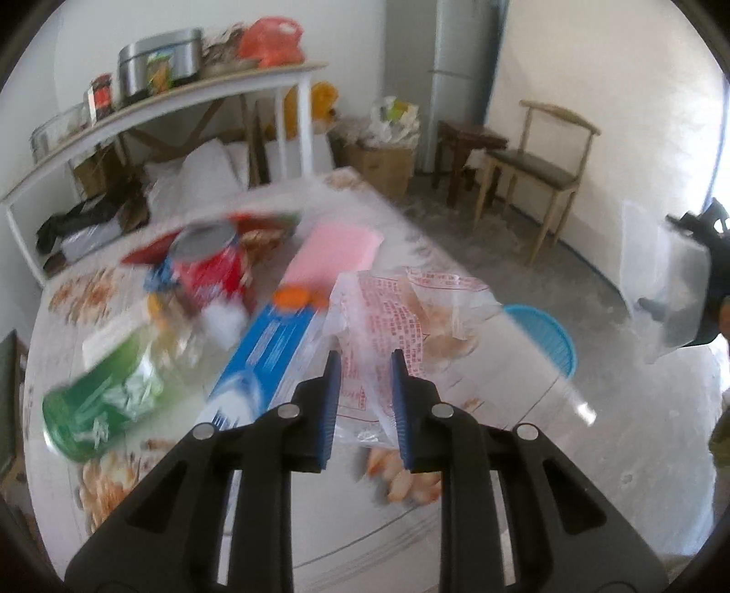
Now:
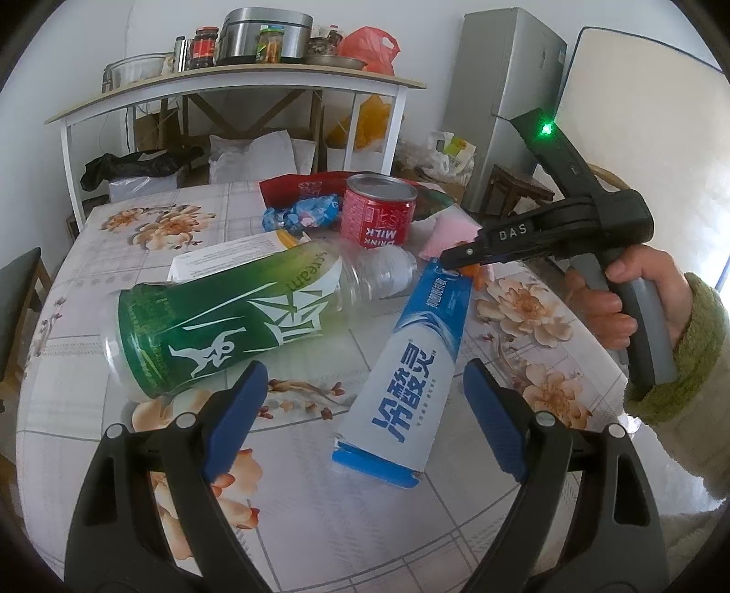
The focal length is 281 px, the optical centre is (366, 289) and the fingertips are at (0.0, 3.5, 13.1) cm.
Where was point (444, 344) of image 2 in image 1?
[249, 406]
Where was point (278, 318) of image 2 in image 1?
[124, 402]
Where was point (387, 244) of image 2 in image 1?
[215, 299]
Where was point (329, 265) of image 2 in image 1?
[141, 356]
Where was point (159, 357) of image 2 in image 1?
[71, 441]
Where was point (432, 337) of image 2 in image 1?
[240, 401]
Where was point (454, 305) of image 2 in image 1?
[279, 354]
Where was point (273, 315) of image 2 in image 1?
[120, 400]
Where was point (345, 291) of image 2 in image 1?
[160, 372]
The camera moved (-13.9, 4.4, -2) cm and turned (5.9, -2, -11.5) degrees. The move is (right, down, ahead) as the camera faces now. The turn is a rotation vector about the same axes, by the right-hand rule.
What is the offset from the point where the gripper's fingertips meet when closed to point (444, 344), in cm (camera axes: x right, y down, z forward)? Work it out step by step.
Same point in image 1: (249, 406)
Lens distortion: too large to triangulate
Estimated depth ≈ 17.7 cm
Right of the camera ≈ 5.1 cm
Down from the camera ≈ 3.6 cm
From the fingertips = (right, down, depth) − fingertips = (5.1, 3.6, 17.7) − (0.0, 3.5, 13.1) = (5.1, 0.1, 4.6) cm
Between the fingers? no
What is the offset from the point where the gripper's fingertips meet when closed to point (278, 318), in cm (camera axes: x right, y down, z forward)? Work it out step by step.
Same point in image 1: (124, 402)
Lens distortion: too large to triangulate
Estimated depth ≈ 15.6 cm
Right of the camera ≈ -5.1 cm
Down from the camera ≈ 1.7 cm
From the fingertips = (right, down, depth) − fingertips = (-5.1, 1.7, 15.6) − (0.0, 3.5, 13.1) = (-5.1, -1.8, 2.5) cm
Between the fingers? no
